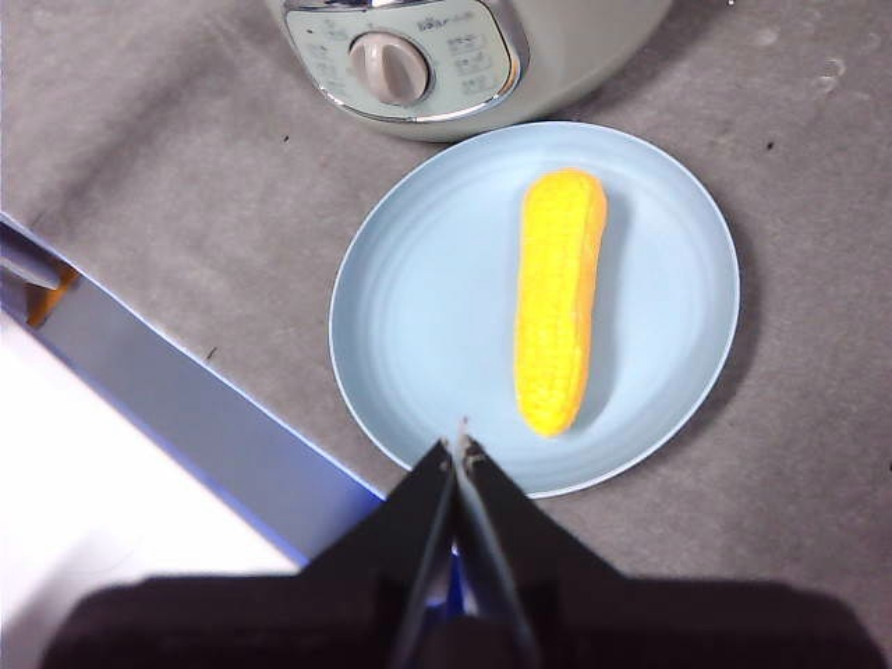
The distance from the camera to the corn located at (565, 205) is 299mm.
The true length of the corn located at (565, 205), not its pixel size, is 129mm.
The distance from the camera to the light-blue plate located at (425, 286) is 349mm.
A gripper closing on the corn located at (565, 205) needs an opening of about 35mm.
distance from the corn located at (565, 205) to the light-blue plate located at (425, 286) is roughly 92mm
